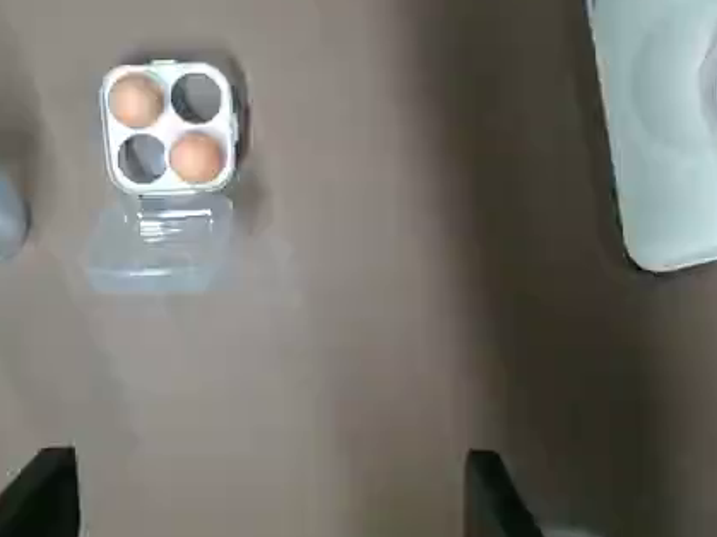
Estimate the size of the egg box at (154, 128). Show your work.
Physical size ≈ 10.8 cm
Endpoints: (103, 134), (239, 120)
Size in the image = √((239 - 103)² + (134 - 120)²) = 137 px
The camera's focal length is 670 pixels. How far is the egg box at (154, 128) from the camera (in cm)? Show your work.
Depth = focal length × physical size / size in the image = 670 × 10.8 / 137 = 52.8 cm
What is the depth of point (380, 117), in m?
0.555
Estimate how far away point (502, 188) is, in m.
0.567
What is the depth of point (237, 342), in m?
0.602
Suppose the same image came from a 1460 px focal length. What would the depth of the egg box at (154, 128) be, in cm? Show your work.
Depth = focal length × physical size / size in the image = 1460 × 10.8 / 137 = 115.1 cm
